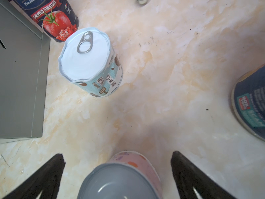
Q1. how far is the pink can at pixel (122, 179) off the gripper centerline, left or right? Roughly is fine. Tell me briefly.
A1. 6 mm right, roughly.

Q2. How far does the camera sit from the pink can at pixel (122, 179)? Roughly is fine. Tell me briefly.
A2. It's 92 mm away.

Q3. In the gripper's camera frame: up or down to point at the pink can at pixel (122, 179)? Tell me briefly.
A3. Down.

